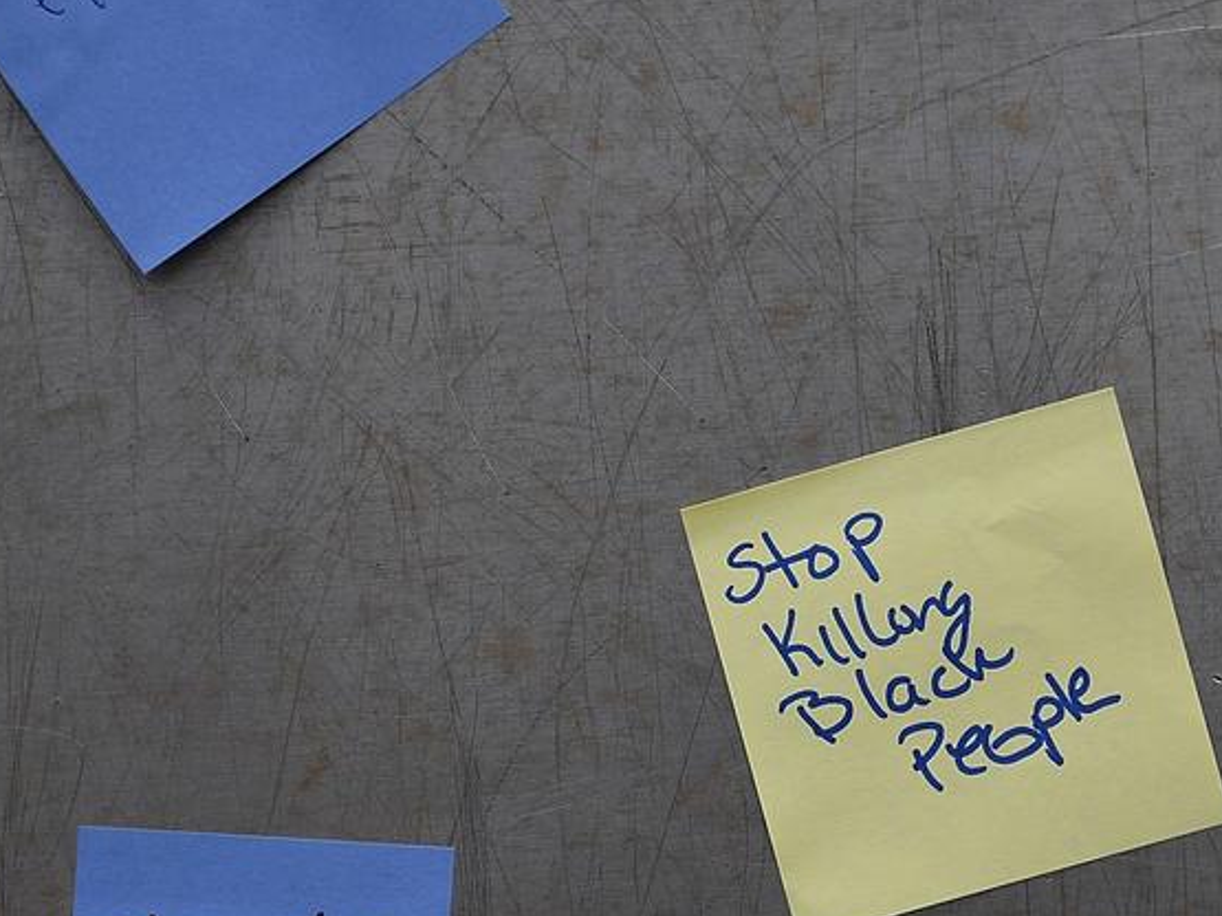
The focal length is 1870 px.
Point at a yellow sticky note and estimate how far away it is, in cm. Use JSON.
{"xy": [954, 666], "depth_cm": 31.9}
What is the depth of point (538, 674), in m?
0.320
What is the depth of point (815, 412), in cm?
31.9
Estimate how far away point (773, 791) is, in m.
0.320
